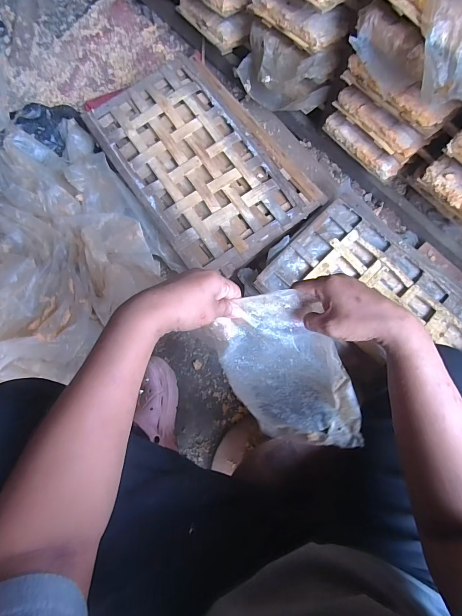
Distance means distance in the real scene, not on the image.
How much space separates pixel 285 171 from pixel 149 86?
44.3 cm

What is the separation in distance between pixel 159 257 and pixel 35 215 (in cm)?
31.5

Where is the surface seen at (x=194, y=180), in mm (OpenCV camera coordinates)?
(-92, -320, 802)

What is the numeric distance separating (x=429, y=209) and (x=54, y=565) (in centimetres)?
105.4

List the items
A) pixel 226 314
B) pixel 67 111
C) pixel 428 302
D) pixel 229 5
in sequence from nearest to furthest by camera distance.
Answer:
pixel 226 314
pixel 428 302
pixel 229 5
pixel 67 111

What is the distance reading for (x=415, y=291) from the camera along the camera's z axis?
0.732 meters

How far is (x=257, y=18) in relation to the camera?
2.523ft

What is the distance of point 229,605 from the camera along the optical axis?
28.0 cm

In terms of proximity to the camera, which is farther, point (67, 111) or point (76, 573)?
point (67, 111)

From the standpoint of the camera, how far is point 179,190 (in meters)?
0.807

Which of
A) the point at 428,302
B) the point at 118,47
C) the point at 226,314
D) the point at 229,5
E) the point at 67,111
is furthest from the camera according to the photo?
the point at 118,47

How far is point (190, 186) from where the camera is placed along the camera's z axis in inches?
32.12

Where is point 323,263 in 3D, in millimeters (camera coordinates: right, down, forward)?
(214, -102, 738)

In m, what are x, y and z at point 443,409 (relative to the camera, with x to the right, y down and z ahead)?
(0.202, 0.096, 0.304)

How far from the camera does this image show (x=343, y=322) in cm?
34.3

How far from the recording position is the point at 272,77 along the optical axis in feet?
2.640

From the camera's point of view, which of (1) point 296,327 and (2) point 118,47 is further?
(2) point 118,47

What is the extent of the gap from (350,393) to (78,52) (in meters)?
1.321

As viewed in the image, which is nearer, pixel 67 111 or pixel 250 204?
pixel 250 204

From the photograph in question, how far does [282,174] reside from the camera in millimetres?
807

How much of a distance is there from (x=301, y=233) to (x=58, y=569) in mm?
701

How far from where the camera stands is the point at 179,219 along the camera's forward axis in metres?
0.802

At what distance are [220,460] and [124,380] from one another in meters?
0.530
